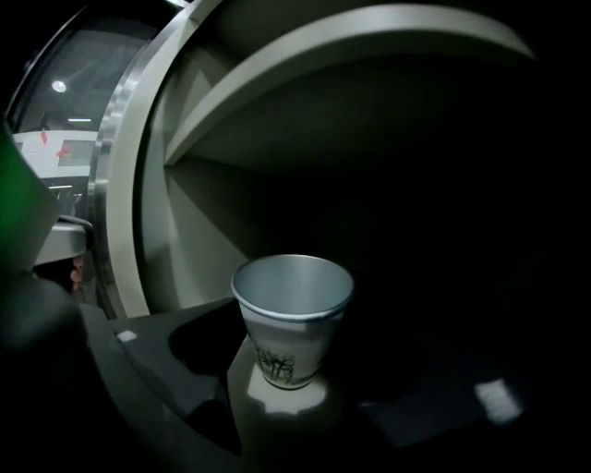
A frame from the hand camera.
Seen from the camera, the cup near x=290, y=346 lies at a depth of 7 cm.
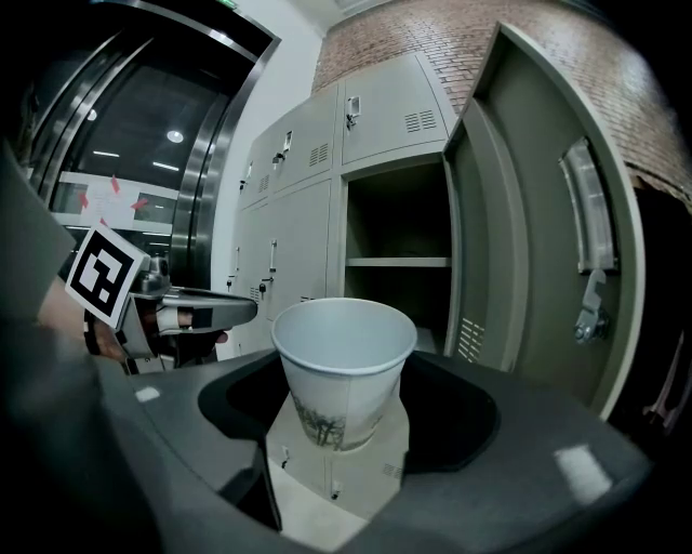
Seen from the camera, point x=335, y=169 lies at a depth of 38 cm.
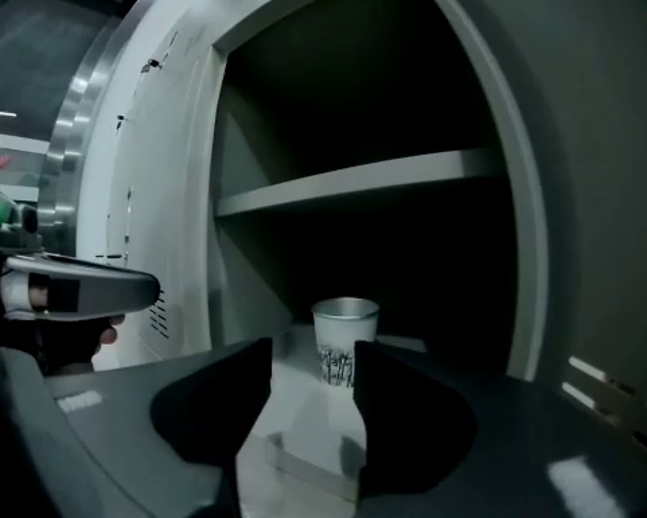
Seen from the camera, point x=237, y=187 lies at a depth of 26 cm.
